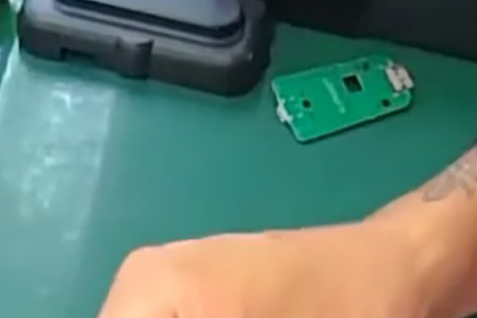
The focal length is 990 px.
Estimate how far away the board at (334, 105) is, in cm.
44.1
